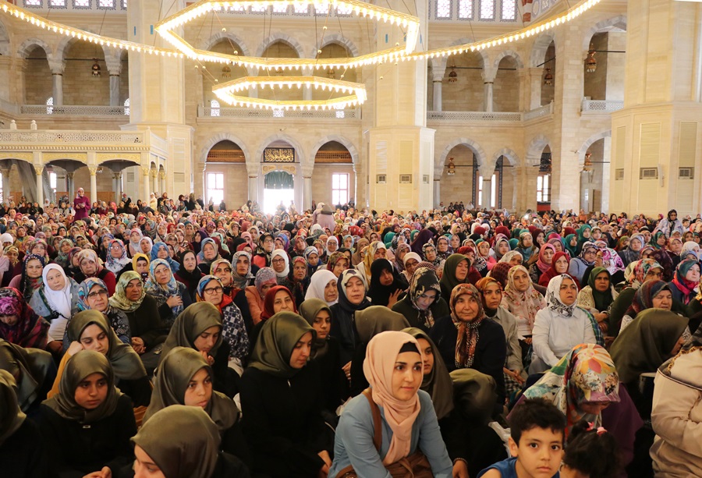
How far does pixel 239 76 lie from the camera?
78.4ft

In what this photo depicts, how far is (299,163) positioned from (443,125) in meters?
6.39

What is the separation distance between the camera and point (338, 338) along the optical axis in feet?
13.3

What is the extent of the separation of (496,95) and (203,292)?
22.6 meters

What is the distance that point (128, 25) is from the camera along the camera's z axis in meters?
18.1

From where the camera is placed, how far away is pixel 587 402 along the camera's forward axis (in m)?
2.27

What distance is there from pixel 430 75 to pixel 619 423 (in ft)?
77.0

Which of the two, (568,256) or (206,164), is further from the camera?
(206,164)

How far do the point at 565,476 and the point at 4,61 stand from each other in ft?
82.3

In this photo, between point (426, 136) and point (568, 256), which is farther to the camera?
point (426, 136)

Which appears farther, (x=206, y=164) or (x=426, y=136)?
(x=206, y=164)

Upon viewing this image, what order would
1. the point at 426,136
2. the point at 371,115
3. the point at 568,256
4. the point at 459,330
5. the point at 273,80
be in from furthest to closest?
the point at 371,115
the point at 426,136
the point at 273,80
the point at 568,256
the point at 459,330

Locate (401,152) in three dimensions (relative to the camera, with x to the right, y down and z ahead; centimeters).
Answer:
(164, -281, 1844)

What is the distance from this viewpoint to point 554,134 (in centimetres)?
1986

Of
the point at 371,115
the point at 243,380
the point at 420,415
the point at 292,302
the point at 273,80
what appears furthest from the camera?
the point at 371,115

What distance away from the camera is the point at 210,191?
25.1 m

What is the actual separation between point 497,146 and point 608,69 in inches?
188

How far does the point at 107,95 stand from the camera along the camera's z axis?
24.1m

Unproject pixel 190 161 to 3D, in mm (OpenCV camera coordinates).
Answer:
(-5692, -2770, 20141)

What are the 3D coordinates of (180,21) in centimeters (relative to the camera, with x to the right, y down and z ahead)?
(-303, -387, 1009)

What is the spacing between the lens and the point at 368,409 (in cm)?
219

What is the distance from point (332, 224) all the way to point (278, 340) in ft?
27.7

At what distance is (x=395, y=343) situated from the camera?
2154 millimetres
